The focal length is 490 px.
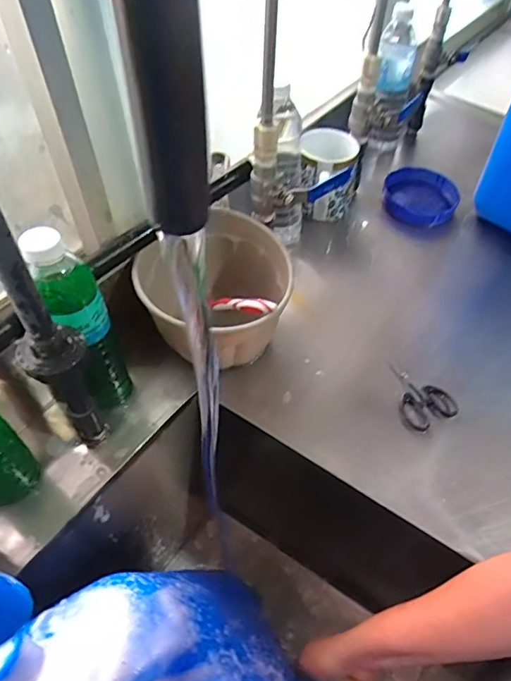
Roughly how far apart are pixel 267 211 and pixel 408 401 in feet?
0.920

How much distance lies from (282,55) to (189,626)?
1.171 meters

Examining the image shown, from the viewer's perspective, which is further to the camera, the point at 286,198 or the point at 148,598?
the point at 286,198

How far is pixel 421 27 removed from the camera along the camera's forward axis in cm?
96.9

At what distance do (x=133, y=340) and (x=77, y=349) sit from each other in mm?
159

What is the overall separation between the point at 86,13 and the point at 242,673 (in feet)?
2.045

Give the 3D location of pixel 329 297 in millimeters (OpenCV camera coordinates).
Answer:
(110, -60, 710)

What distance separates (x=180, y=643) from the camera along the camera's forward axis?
31.1 cm

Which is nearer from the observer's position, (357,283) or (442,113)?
(357,283)

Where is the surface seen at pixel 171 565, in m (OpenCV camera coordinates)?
(-0.134, 0.364, 0.765)

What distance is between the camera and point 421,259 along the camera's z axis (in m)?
0.739

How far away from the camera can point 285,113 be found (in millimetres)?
631

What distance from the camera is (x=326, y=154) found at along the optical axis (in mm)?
766

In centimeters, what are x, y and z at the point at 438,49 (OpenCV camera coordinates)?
(30.3, -46.9, 83.0)

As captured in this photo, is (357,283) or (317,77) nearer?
(357,283)

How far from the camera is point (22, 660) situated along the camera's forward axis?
27.1cm

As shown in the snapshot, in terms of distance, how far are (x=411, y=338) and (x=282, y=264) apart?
0.670 feet

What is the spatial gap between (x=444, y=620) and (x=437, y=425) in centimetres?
21.2

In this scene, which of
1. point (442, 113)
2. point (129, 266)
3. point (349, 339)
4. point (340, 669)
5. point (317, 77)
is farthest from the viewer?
point (317, 77)

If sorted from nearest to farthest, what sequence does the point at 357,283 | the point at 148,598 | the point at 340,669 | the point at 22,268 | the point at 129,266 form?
1. the point at 148,598
2. the point at 22,268
3. the point at 340,669
4. the point at 129,266
5. the point at 357,283

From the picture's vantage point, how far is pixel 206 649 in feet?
1.091

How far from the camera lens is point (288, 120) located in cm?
64.9

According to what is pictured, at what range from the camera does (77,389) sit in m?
0.490
